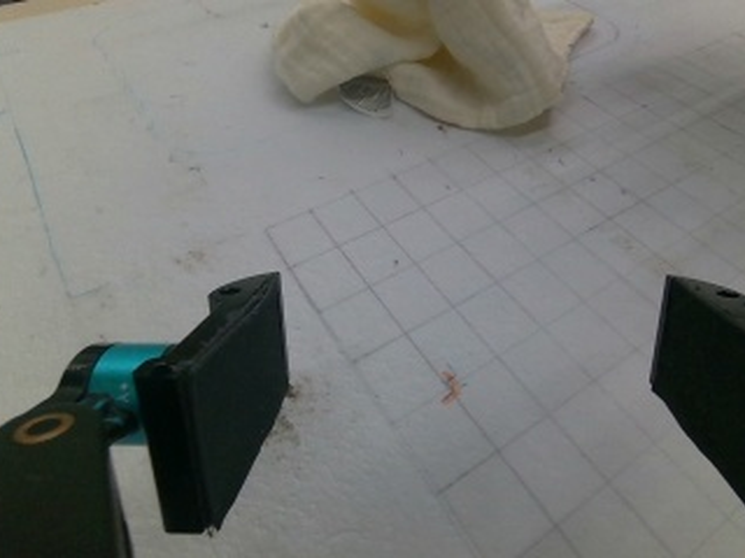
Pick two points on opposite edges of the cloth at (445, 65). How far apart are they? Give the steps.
Physical size ≈ 14.2 cm
Edges: (275, 65), (566, 65)
Size in the image = 566 - 275 = 291 px
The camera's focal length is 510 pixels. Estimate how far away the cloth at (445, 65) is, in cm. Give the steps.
Depth = focal length · physical size / size in the image = 510 · 14.2 / 291 = 24.9 cm
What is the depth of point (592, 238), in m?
0.198
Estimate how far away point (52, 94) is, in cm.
26.1
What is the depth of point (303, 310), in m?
0.173
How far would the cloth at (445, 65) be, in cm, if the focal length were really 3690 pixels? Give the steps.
Depth = focal length · physical size / size in the image = 3690 · 14.2 / 291 = 180.1 cm
